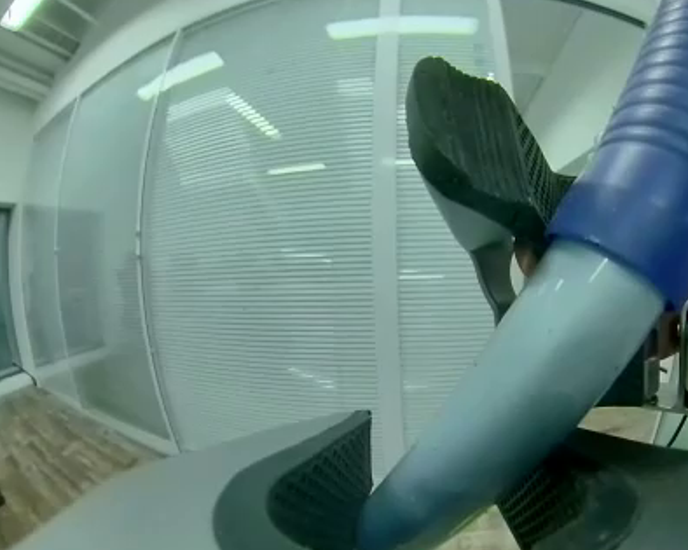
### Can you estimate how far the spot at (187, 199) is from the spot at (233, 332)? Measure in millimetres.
~655 millimetres

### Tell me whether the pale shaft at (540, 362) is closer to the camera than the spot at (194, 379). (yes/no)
Yes.

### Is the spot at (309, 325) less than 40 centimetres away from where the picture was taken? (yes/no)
No.

